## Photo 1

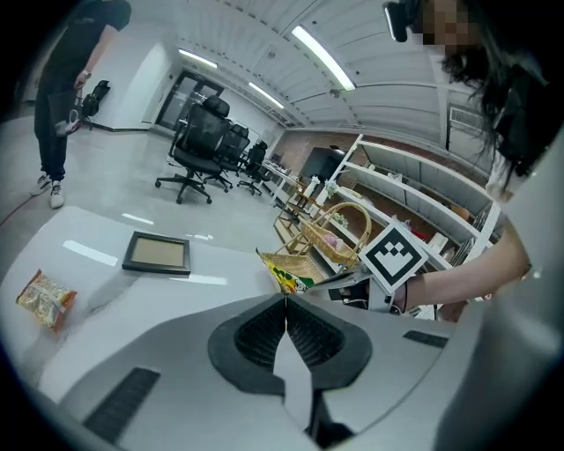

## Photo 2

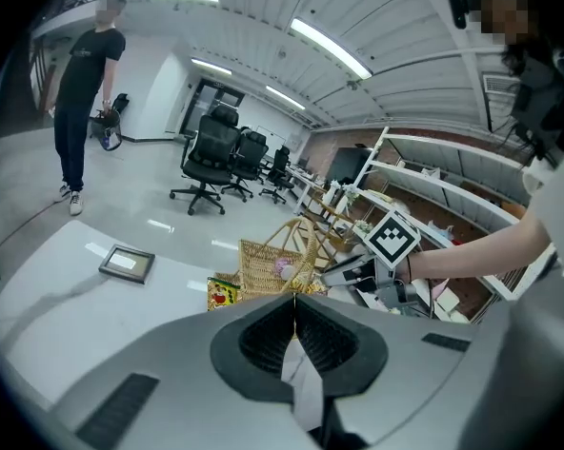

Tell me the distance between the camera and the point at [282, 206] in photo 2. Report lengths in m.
3.08 meters.
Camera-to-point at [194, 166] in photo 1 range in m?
1.04 meters.
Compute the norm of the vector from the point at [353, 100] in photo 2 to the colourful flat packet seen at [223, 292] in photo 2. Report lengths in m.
3.93 meters.
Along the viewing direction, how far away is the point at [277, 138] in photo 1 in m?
4.90 meters.
